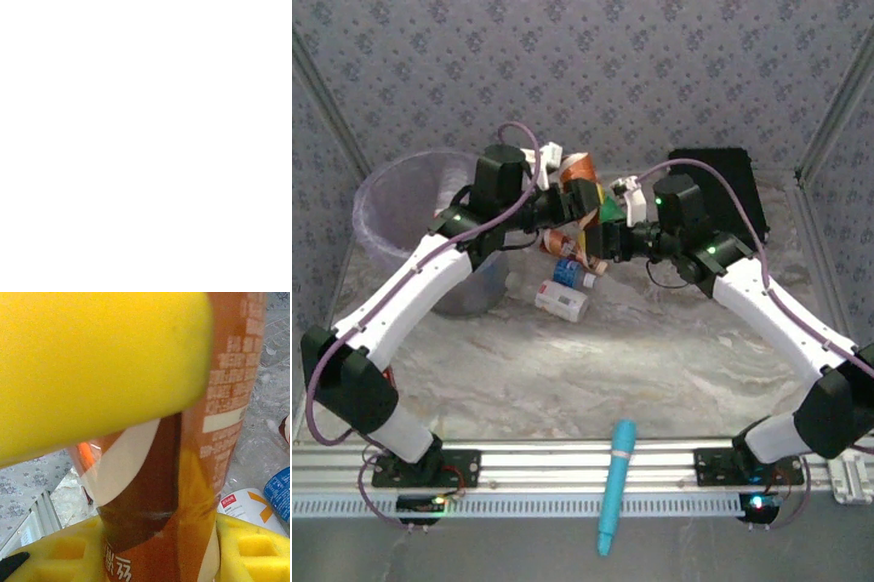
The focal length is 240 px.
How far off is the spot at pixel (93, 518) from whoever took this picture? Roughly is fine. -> ~9 centimeters
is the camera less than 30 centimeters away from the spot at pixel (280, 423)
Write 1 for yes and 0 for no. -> 0
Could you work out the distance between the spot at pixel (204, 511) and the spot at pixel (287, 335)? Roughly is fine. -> ~53 centimeters
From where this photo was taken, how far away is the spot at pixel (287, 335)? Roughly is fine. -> ~46 centimeters
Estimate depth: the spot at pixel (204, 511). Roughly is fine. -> ~6 centimeters
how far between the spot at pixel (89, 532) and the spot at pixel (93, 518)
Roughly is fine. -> ~1 centimeter
